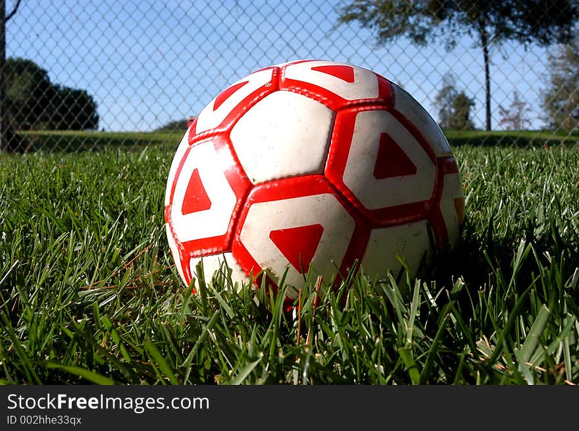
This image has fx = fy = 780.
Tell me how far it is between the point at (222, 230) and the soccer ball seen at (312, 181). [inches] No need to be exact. 3
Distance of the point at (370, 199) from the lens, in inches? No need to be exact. 23
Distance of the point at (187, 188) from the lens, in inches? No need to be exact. 23
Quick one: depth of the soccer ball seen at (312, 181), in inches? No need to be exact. 23
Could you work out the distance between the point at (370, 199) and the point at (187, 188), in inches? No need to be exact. 5
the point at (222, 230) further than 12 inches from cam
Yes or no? yes
